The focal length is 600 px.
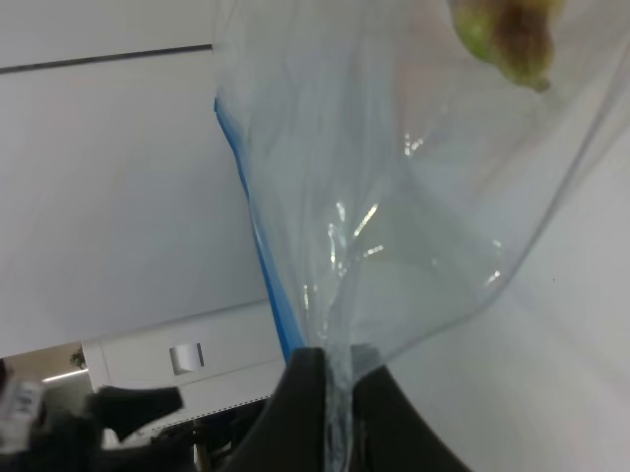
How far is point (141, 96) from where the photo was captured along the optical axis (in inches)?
25.54

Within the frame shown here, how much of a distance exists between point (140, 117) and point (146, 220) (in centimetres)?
13.1

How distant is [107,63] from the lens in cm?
62.4

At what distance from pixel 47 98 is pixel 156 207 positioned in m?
0.17

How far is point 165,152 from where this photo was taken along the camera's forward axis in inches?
27.08

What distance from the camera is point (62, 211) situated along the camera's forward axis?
691mm

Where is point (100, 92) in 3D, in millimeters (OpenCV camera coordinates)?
(-228, -152, 637)

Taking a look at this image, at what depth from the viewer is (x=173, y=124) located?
0.67 m

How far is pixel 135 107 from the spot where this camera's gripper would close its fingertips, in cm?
59.3

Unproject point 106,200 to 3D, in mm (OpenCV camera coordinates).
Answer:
(-243, -43, 698)

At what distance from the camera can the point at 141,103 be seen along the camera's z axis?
2.139 ft

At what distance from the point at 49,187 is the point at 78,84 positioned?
0.12 meters

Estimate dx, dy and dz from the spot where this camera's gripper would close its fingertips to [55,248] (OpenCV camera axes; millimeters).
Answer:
(-311, -16, 595)

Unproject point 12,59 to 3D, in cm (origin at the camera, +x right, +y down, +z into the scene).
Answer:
(-30.0, -17.5, 59.5)

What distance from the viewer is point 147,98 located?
65.2 cm

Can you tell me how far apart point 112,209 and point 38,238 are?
0.294ft

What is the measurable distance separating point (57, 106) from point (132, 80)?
0.08 m

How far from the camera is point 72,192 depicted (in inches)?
26.86

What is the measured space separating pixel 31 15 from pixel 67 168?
0.16 metres

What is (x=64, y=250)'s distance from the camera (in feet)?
2.36
